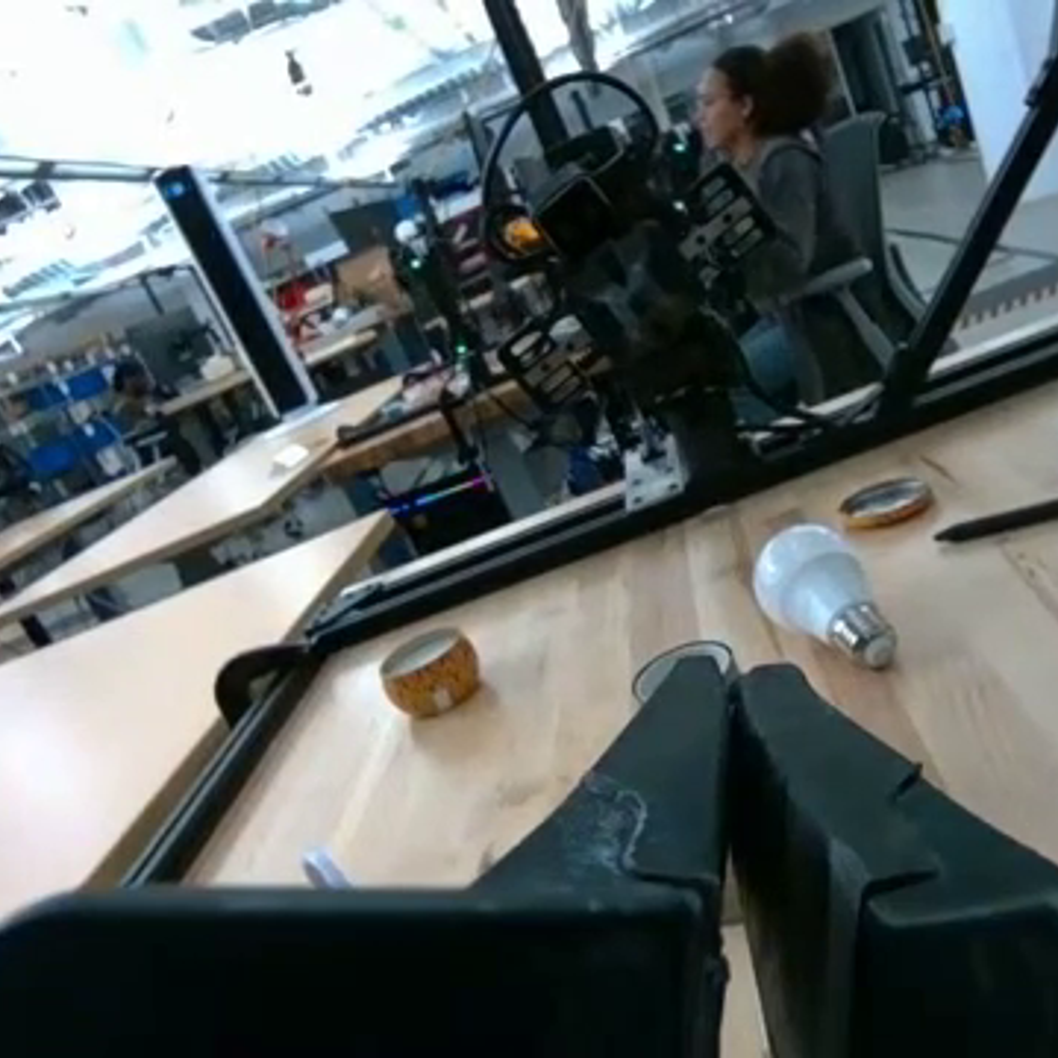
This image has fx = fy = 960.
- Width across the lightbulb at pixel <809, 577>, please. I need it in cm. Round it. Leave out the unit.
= 5
